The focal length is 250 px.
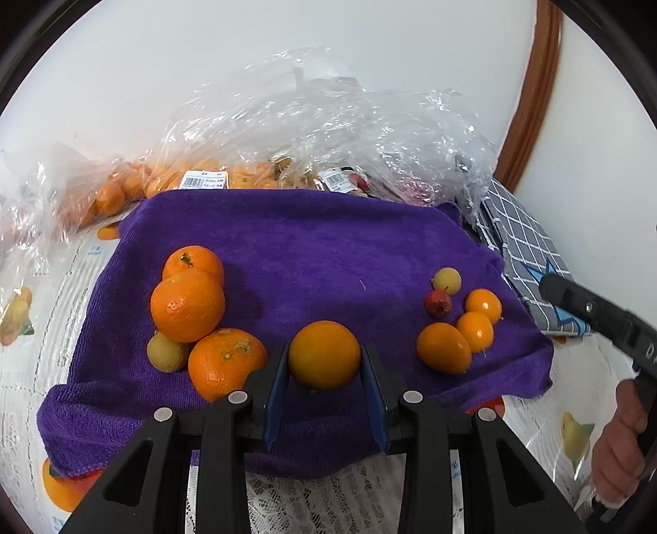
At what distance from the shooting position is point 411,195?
0.311 meters

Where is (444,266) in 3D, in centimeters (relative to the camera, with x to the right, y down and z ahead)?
(12.1, -1.8, 23.9)

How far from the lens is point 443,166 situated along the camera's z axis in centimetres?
28.6

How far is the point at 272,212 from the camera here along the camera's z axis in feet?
0.763

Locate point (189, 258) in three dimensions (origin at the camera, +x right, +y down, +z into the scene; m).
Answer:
(-0.083, -0.016, 0.137)

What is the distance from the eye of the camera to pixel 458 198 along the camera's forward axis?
0.313m

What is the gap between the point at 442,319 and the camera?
0.636ft

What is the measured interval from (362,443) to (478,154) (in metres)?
0.348

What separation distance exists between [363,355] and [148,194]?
0.968 feet

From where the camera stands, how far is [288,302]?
0.578 feet

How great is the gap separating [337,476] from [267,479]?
3.6 centimetres

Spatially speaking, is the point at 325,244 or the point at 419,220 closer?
the point at 325,244

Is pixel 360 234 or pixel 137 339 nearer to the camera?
pixel 137 339

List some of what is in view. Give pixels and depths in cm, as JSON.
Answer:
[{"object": "red berry", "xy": [439, 303], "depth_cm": 18.6}]

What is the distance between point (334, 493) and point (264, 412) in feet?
0.246

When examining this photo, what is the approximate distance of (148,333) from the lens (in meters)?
0.129

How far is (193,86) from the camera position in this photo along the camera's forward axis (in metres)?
0.223

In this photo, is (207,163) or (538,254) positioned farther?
(538,254)
